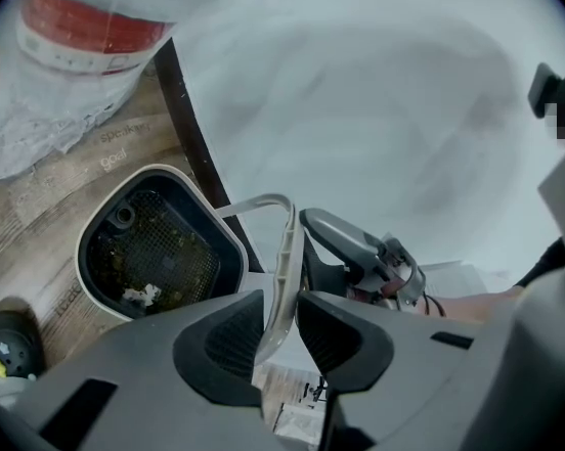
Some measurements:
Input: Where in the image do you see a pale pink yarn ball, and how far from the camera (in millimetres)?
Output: Not in the image.
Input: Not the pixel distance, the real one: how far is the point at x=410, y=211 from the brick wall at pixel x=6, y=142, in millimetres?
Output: No brick wall visible.
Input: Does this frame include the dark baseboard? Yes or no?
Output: Yes.
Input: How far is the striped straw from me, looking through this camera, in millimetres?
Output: No striped straw in view.
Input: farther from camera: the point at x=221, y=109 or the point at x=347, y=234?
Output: The point at x=221, y=109.
